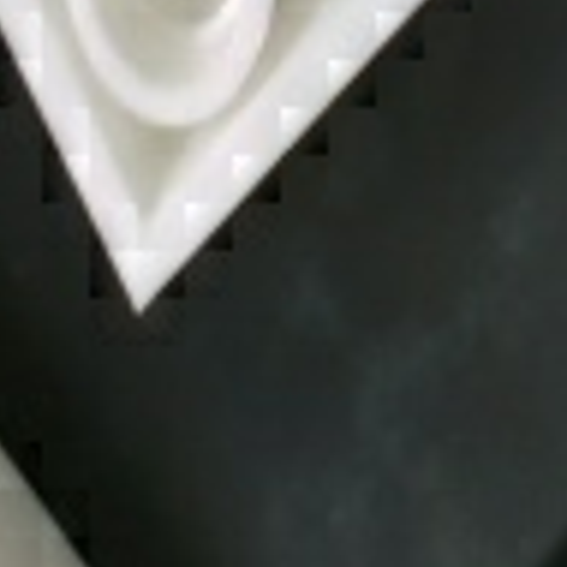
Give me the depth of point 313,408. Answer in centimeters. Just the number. 19
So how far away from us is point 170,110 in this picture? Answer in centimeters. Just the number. 15
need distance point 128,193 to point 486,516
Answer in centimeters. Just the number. 9
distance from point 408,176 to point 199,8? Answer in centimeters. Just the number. 5
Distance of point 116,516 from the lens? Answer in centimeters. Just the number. 20
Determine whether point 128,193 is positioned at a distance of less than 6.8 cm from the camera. No.
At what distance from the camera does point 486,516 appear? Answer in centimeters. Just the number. 20
